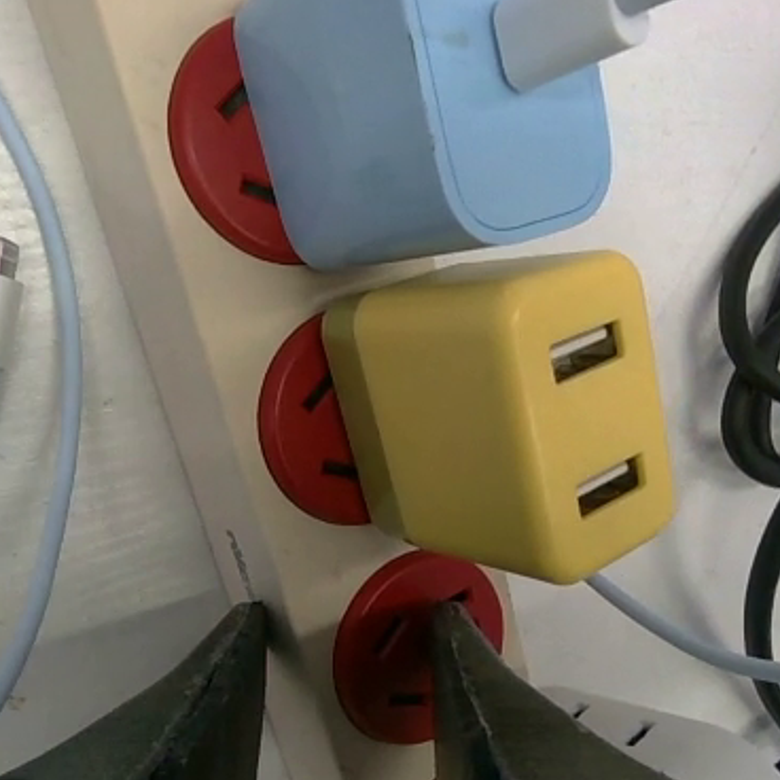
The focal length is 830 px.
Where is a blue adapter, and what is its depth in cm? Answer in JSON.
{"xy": [405, 147], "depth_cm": 9.9}
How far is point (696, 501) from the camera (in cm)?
23.4
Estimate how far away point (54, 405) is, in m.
0.14
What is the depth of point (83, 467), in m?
0.14
